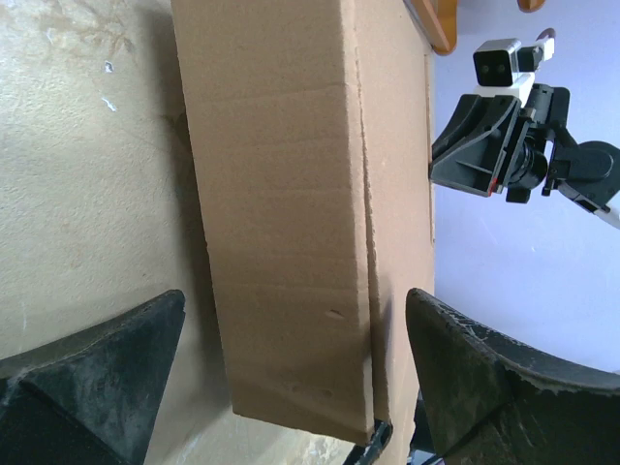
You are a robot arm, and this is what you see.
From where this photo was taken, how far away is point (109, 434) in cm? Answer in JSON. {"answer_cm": 9.3}
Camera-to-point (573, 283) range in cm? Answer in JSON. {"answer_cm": 66.2}
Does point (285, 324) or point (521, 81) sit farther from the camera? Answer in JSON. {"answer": "point (521, 81)"}
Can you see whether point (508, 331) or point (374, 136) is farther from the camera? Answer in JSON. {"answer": "point (508, 331)"}
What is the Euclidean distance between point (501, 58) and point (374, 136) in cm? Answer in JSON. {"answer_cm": 31.9}
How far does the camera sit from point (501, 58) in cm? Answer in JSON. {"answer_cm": 36.9}
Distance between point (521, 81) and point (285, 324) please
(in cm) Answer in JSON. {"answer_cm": 37.7}
